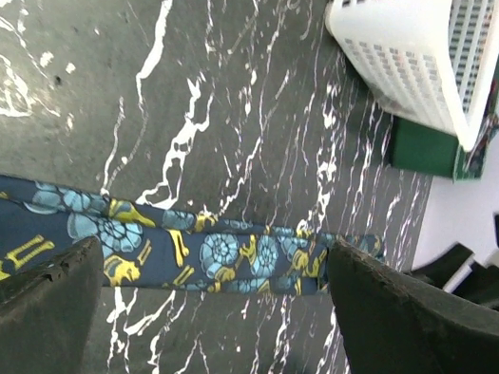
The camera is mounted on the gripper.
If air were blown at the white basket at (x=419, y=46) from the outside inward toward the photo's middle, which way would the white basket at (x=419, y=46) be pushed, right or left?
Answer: Left.
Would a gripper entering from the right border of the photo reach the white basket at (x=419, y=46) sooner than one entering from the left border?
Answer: Yes.
